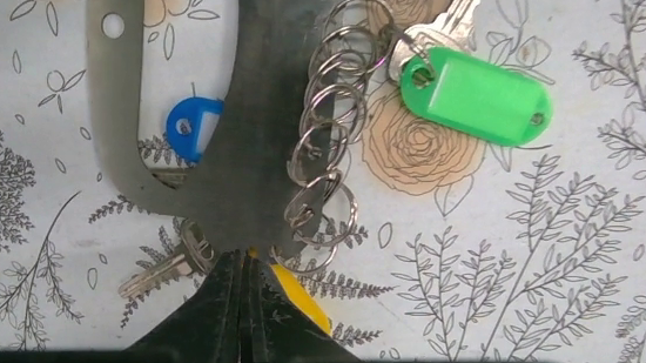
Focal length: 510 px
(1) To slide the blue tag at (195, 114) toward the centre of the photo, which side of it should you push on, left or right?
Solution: left
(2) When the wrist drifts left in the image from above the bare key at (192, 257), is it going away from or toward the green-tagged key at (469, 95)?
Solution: away from
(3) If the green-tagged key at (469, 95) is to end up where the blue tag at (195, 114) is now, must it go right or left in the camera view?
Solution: left
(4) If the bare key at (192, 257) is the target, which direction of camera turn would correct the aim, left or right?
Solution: left
